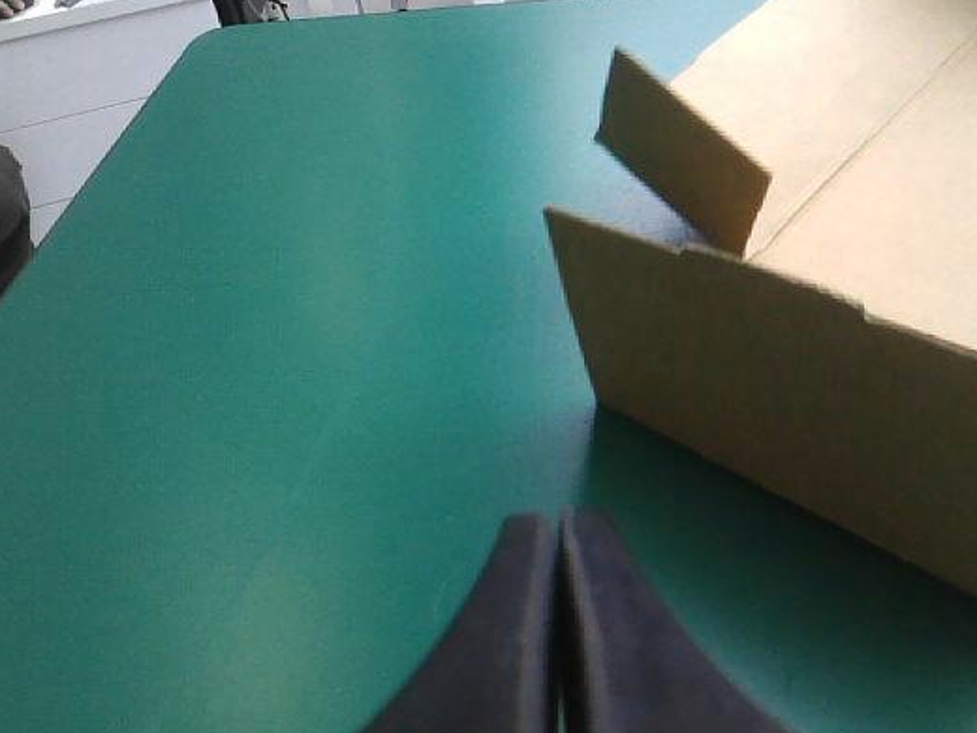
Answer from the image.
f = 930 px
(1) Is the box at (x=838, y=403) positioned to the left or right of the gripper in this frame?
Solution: Right
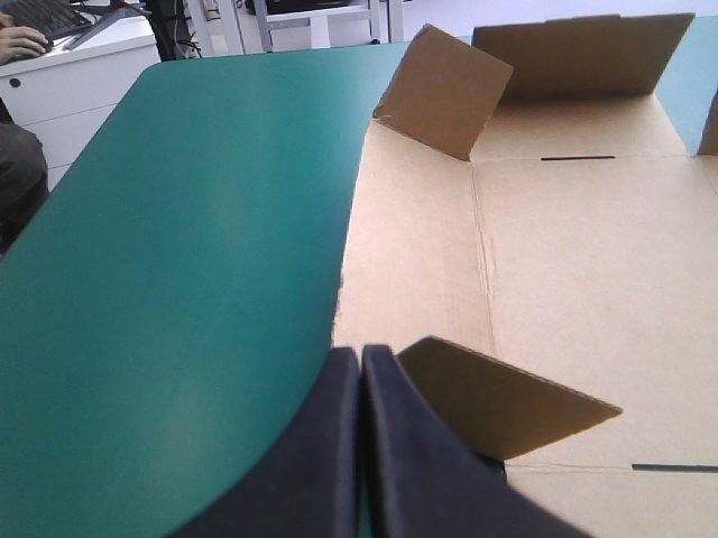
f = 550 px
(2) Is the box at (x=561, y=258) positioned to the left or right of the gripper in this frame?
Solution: Right
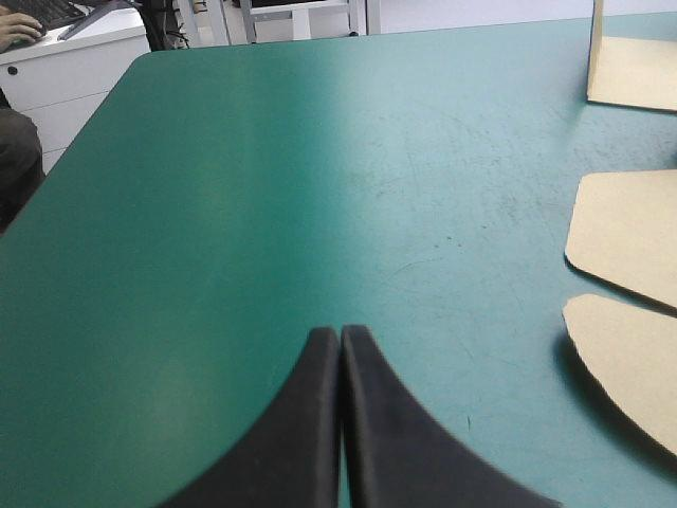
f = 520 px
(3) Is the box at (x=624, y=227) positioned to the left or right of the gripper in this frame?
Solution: Right
